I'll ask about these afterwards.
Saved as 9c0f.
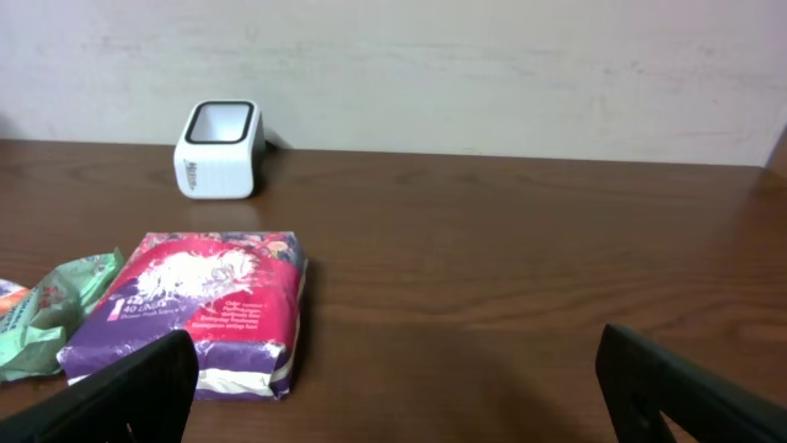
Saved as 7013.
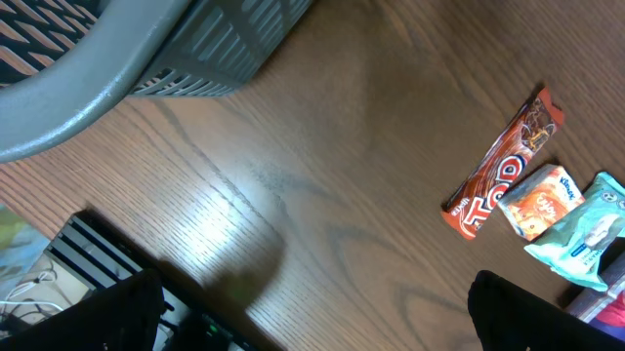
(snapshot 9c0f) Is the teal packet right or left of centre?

left

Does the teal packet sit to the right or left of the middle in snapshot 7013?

right

